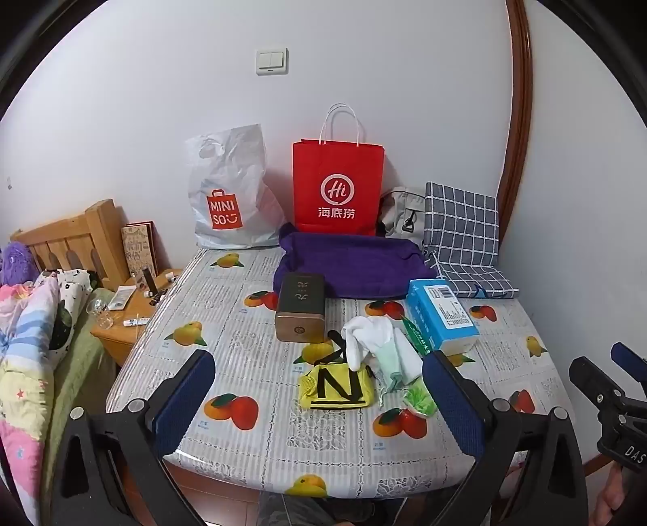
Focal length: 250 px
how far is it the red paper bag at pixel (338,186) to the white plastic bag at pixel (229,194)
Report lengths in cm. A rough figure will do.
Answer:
About 27 cm apart.
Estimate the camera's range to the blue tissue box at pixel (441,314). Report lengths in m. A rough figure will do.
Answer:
About 0.40 m.
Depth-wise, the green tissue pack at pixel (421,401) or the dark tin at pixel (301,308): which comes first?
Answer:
The green tissue pack.
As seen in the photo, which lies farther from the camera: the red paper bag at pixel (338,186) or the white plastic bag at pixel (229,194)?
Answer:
The red paper bag, it's more distant.
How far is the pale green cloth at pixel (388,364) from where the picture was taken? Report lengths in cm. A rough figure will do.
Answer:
32 cm.
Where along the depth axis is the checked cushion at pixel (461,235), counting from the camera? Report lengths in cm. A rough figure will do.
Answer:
60 cm.
